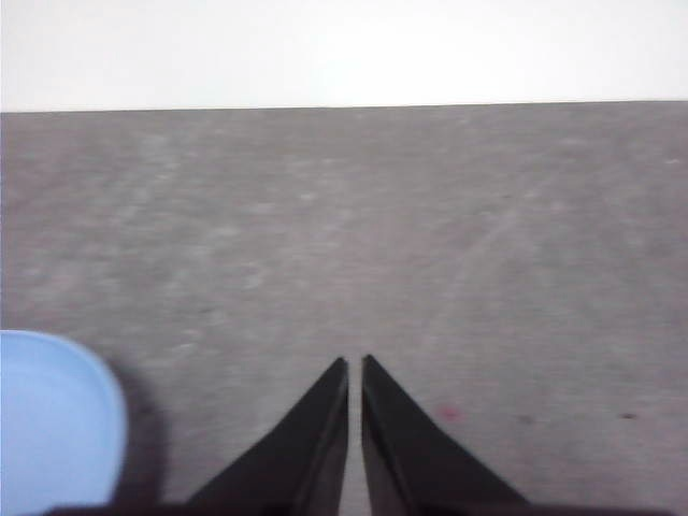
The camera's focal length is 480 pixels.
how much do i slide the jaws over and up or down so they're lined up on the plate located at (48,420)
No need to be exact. 154 mm to the left and 94 mm down
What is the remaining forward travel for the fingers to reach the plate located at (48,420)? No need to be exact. roughly 95 mm
